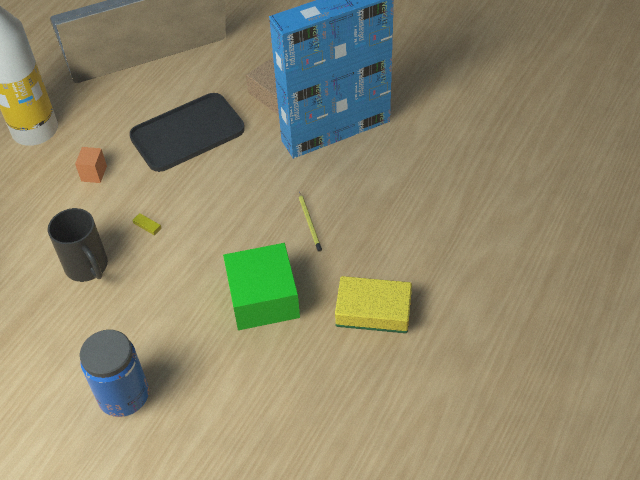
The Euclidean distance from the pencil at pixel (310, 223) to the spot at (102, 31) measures 2 ft.
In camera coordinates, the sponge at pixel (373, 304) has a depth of 5 ft.
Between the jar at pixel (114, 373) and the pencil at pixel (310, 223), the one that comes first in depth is the jar.
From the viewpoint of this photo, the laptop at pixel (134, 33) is 6 ft away.
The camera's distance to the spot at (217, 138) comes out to 6 ft.
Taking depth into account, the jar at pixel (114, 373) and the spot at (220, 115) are 2 ft apart.
